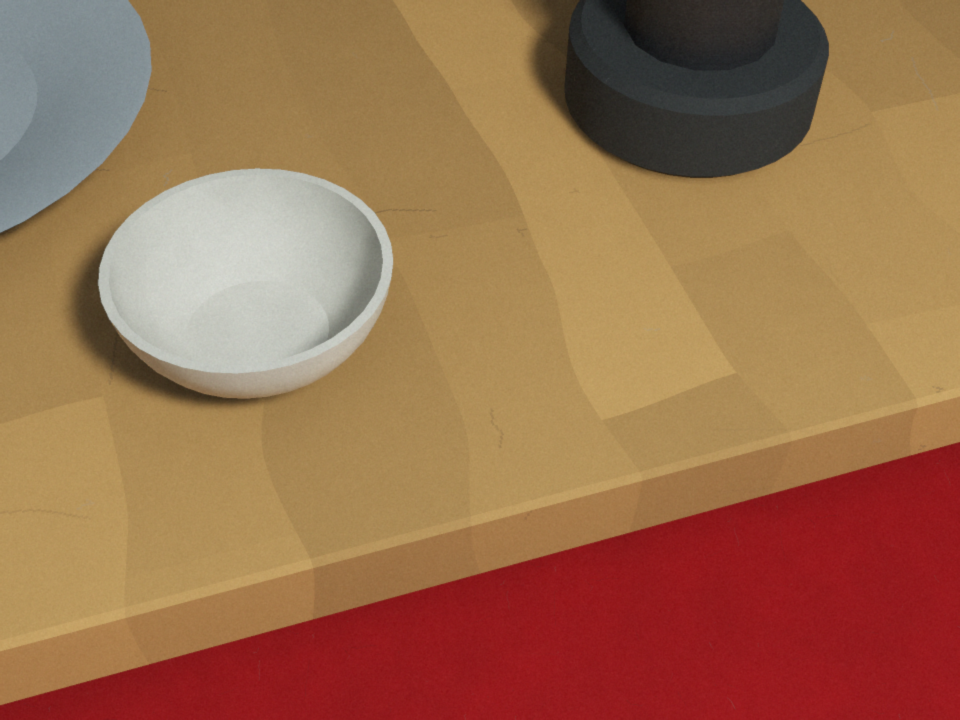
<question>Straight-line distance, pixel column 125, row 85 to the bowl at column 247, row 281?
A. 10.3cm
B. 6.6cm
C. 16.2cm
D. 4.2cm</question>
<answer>A</answer>
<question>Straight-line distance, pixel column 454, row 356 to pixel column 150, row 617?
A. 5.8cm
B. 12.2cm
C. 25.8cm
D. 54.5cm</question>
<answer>B</answer>
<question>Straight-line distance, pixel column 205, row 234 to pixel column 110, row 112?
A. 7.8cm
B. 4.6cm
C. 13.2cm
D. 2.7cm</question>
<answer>A</answer>
